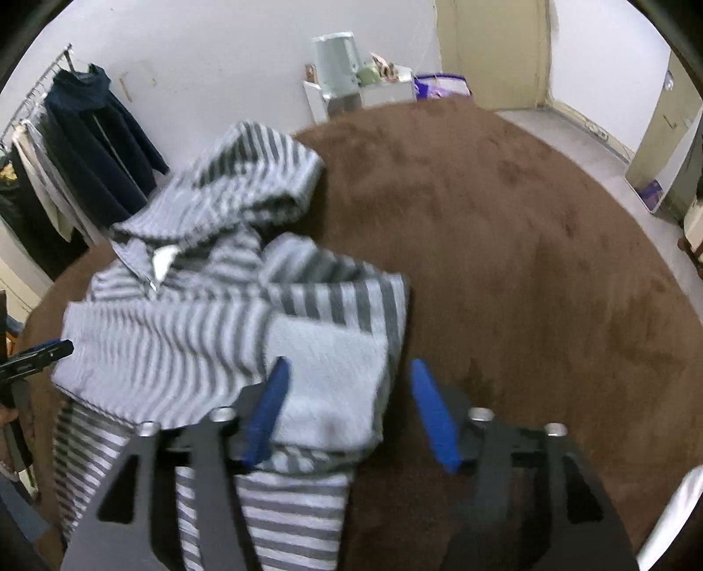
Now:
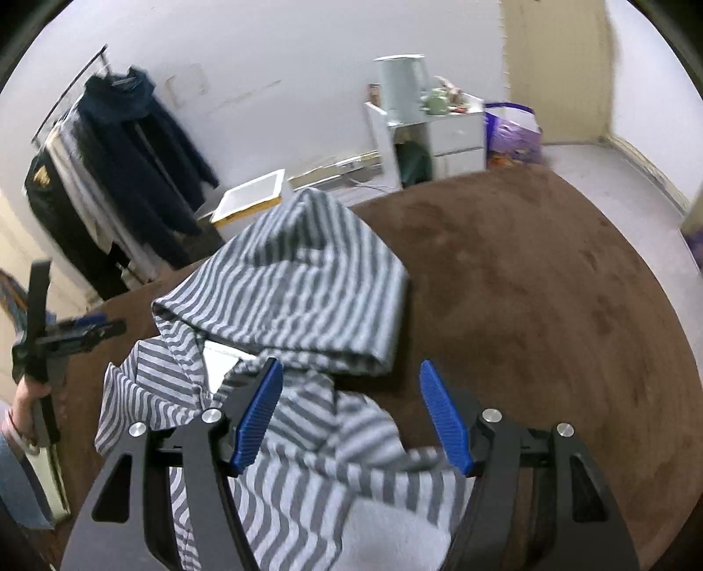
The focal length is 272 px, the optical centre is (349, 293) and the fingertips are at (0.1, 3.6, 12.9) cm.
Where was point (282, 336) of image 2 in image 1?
[219, 215]
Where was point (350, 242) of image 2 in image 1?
[278, 151]
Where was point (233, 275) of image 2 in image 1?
[182, 197]
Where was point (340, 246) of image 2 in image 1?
[269, 156]
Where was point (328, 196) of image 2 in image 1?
[260, 125]
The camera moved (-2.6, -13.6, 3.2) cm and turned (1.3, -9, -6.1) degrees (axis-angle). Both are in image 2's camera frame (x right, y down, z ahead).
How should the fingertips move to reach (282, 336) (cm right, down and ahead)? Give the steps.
Same point in image 1: (219, 215)
Lens distortion: too large to triangulate
Depth ≈ 25.7 cm
Right of the camera ≈ -6.5 cm
Down from the camera ≈ 4.2 cm
Offset = (right, down, depth) − fingertips = (-6.5, 4.2, 25.7) − (0.1, 3.6, 12.9) = (-6.6, 0.6, 12.8) cm
Between the fingers? no
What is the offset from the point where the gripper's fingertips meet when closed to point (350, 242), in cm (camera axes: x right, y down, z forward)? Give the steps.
Same point in image 1: (278, 151)
Lens distortion: too large to triangulate
Depth ≈ 31.2 cm
Right of the camera = (x − centre x) × depth ÷ focal length = (350 − 349) × 31.2 ÷ 272 = 0.1 cm
Down from the camera = (y − centre y) × depth ÷ focal length = (242 − 293) × 31.2 ÷ 272 = -5.9 cm
Offset = (right, down, depth) − fingertips = (0.1, -5.9, 31.2) − (0.1, 3.6, 12.9) = (0.0, -9.5, 18.3) cm
Between the fingers? no
